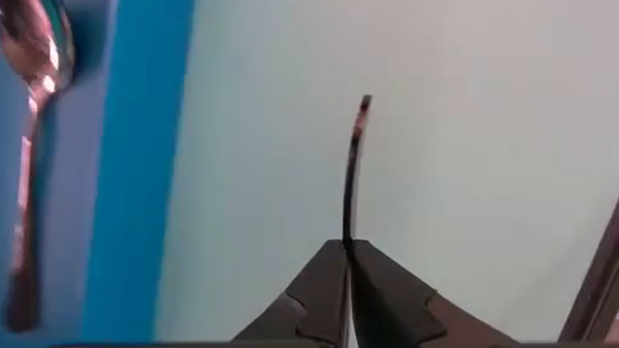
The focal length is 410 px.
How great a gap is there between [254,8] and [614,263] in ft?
0.616

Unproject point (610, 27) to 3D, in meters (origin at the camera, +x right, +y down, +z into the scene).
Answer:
(0.122, -0.060, 0.167)

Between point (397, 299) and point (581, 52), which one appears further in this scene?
point (581, 52)

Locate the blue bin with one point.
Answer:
(142, 144)

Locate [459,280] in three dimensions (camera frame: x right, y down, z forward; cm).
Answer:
(6.5, 4.6, 17.6)

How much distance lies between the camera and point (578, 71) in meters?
0.169

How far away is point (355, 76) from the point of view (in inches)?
7.04

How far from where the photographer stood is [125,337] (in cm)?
16.8

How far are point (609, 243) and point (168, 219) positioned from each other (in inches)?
7.57

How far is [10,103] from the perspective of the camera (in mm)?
195

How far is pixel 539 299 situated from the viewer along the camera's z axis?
0.174 metres

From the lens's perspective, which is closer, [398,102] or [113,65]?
[113,65]

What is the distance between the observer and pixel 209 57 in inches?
7.26

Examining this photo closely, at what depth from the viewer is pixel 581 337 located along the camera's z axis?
173 mm

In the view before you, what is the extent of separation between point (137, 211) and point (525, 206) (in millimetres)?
160

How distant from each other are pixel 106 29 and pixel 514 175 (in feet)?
0.629

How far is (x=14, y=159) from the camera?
0.646 feet

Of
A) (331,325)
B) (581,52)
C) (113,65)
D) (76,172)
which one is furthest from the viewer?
(76,172)
